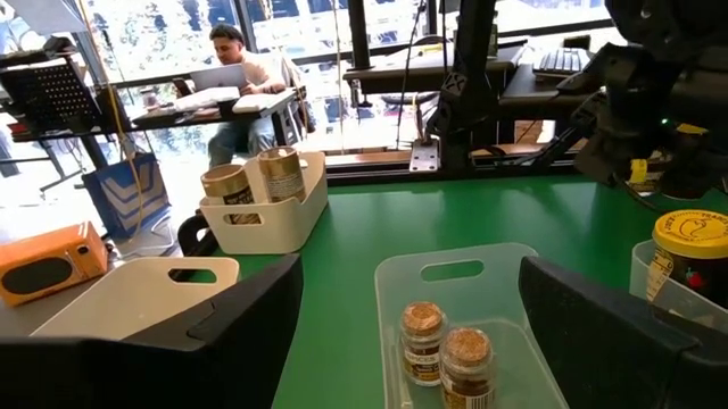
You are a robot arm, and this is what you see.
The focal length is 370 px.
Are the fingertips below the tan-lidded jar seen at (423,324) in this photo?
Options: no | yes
no
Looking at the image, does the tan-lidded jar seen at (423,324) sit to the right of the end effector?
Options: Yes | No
Yes
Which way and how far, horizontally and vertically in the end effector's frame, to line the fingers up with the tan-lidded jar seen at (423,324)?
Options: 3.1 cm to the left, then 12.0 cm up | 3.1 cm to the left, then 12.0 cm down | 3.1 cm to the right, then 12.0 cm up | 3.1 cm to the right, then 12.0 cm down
3.1 cm to the right, then 12.0 cm down
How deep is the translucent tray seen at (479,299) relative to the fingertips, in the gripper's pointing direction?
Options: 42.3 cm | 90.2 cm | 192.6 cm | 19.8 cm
19.8 cm
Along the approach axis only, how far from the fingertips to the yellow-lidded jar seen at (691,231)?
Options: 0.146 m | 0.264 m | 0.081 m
0.146 m
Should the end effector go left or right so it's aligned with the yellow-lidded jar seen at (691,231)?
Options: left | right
right
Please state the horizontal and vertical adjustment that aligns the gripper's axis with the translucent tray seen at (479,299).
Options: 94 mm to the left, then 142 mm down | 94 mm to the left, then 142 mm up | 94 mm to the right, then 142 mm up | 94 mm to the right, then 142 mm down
94 mm to the right, then 142 mm down
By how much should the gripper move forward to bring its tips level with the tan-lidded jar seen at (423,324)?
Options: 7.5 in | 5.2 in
5.2 in
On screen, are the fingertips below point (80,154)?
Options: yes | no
yes
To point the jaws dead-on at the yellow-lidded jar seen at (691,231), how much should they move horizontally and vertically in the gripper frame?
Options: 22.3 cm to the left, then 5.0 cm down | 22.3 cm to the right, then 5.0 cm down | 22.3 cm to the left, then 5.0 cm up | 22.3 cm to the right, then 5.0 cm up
22.3 cm to the right, then 5.0 cm down
